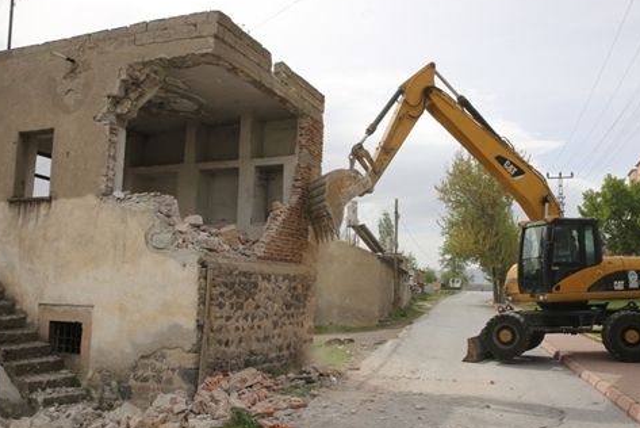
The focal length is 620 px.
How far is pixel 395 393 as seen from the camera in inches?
386

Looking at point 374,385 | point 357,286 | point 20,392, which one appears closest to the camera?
point 20,392

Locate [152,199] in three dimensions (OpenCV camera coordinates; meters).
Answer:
(-2.53, -0.21, 9.53)

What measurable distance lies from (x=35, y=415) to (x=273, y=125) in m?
6.50

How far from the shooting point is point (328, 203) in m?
11.6

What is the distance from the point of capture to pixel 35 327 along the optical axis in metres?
9.89

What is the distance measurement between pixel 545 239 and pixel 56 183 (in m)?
9.56

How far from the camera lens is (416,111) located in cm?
1291

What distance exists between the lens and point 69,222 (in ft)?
32.3

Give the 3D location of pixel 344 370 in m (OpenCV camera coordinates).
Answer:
(0.49, 3.14, 12.40)

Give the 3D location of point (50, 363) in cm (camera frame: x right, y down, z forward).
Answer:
(-396, 221, 926)

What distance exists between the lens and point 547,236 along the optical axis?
13079 mm

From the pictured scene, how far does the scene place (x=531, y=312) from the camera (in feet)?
44.9

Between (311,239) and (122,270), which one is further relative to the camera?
(311,239)

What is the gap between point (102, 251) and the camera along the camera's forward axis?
9.54 meters

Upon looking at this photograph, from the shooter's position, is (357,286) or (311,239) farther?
(357,286)

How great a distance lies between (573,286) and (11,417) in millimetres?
10751

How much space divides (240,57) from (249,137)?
248 centimetres

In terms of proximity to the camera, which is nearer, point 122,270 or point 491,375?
point 122,270

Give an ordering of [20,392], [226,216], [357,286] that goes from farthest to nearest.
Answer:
1. [357,286]
2. [226,216]
3. [20,392]

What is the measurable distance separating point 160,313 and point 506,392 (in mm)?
5636

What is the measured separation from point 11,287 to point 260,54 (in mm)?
5501

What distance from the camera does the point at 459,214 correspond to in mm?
38201
